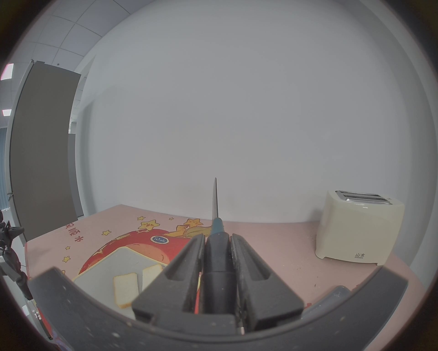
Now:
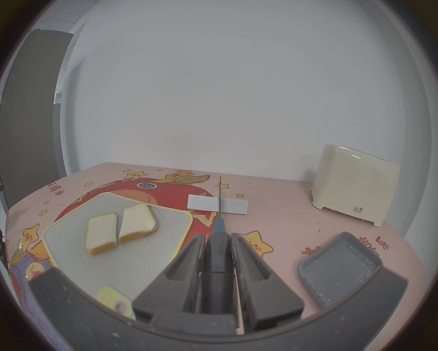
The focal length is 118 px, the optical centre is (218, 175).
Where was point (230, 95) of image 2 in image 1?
[232, 148]
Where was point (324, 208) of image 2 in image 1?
[325, 258]
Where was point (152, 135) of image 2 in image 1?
[162, 185]
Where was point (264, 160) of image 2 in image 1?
[269, 207]
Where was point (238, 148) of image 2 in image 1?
[243, 198]
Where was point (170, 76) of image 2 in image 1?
[175, 130]
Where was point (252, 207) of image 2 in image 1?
hidden
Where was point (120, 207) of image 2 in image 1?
[138, 265]
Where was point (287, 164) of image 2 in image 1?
[292, 208]
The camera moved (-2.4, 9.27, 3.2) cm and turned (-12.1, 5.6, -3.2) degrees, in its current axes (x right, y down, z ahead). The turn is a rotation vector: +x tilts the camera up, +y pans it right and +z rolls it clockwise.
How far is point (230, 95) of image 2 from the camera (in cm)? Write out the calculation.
In image 1: (232, 148)
Lens distortion: too large to triangulate
Depth ≈ 35.8 cm
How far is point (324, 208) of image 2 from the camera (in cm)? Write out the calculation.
In image 1: (325, 258)
Lens distortion: too large to triangulate
Depth ≈ 23.6 cm
